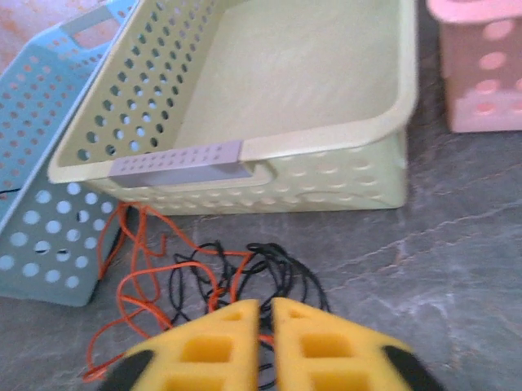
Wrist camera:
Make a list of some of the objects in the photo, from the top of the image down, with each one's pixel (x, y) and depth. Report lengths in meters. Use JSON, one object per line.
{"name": "pink plastic basket", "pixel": [481, 40], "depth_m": 0.121}
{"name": "beige plastic basket", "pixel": [198, 107], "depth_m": 0.298}
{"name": "blue plastic basket", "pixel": [49, 233], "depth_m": 0.210}
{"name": "black cable", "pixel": [287, 274], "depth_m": 0.182}
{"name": "orange cable", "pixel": [129, 307], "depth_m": 0.223}

